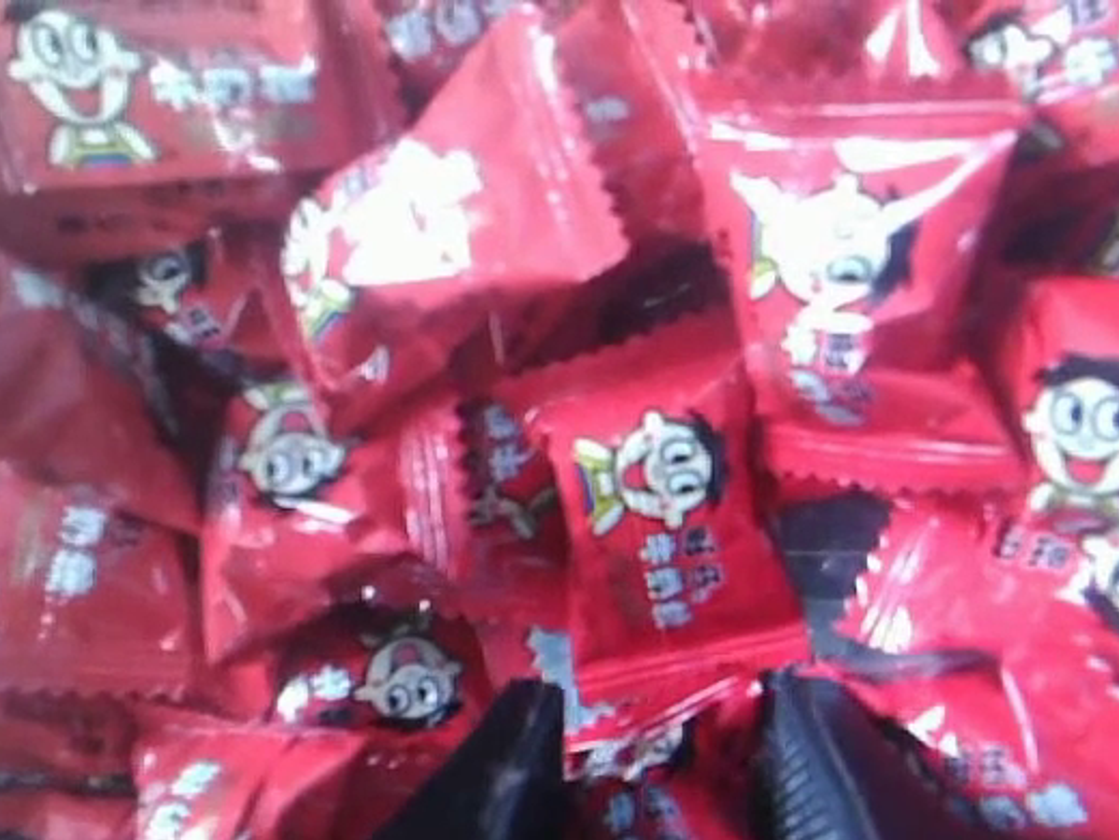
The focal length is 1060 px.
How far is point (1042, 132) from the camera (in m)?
0.092
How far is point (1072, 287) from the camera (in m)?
0.097
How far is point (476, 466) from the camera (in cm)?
11.5
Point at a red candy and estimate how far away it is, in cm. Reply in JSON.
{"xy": [670, 543], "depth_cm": 11.5}
